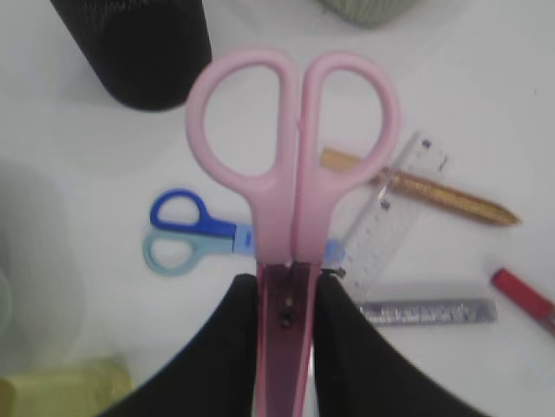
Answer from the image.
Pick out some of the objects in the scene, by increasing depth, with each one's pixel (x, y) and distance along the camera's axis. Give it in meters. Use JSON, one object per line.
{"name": "black cup", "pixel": [148, 55], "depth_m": 0.233}
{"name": "red marker", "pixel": [539, 307], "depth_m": 0.245}
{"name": "blue scissors", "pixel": [210, 234], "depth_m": 0.257}
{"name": "brown pen", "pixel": [474, 208], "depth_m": 0.258}
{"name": "clear plastic ruler", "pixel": [378, 228], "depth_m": 0.266}

